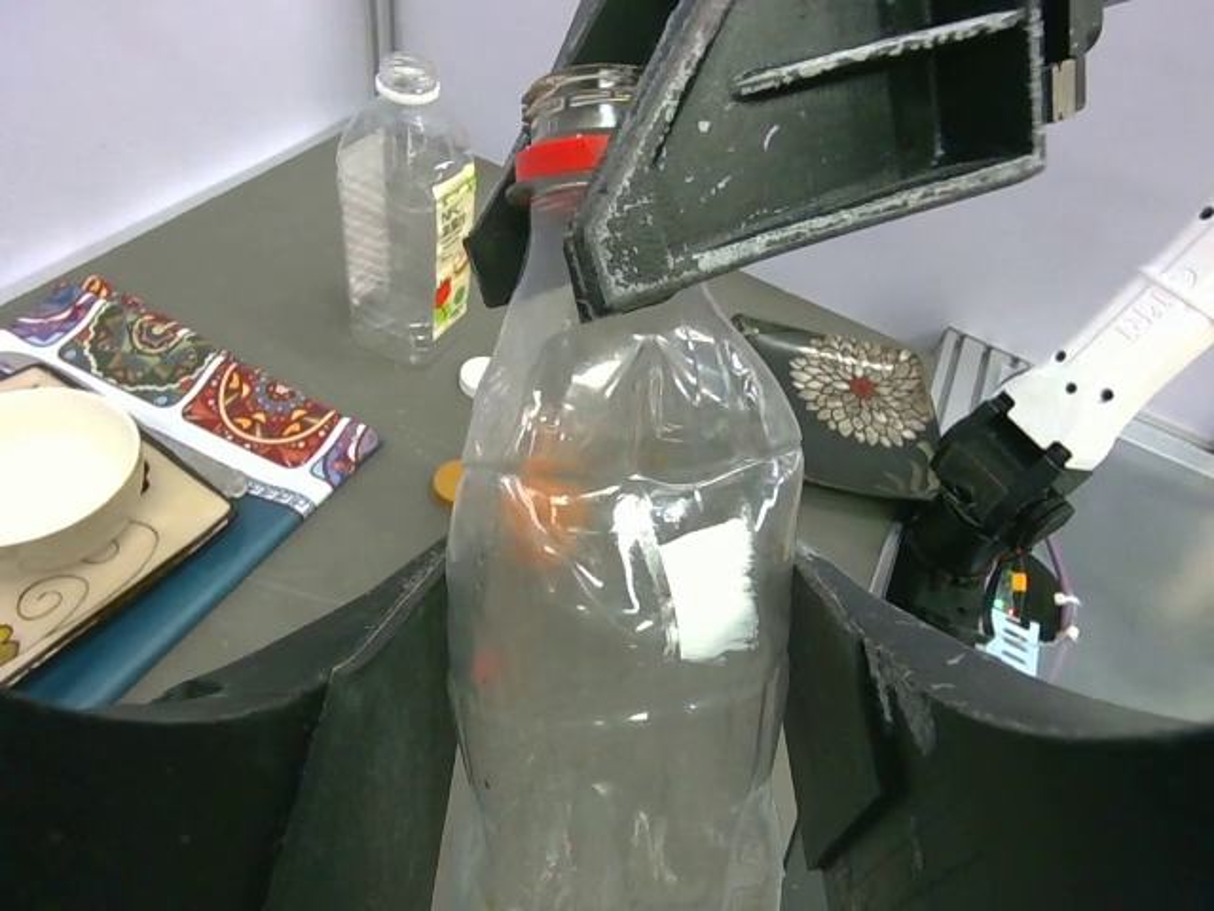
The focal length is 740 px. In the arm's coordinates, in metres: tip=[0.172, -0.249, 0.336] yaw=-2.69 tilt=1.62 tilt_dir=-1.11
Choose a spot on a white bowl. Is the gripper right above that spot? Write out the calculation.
White bowl: pixel (69, 445)
Where the gripper would land: (621, 552)
Offset right in the image ≈ -0.299 m
Offset up in the image ≈ 0.212 m
Image right, in the arm's axes = (cos(yaw), sin(yaw)) = (cos(-2.69), sin(-2.69)) = (-0.900, -0.436)
Image up, in the arm's axes = (-sin(yaw), cos(yaw)) = (0.436, -0.900)
Move = offset right × image right + offset up × image up = -0.299 × (-0.900, -0.436) + 0.212 × (0.436, -0.900) = (0.362, -0.060) m
New position = tip + move = (0.172, -0.249) + (0.362, -0.060) = (0.534, -0.309) m
Length of the move = √(0.362² + (-0.060)²) = 0.367 m
Lined up (within 0.02 m)? 0.367 ≥ 0.02, so no
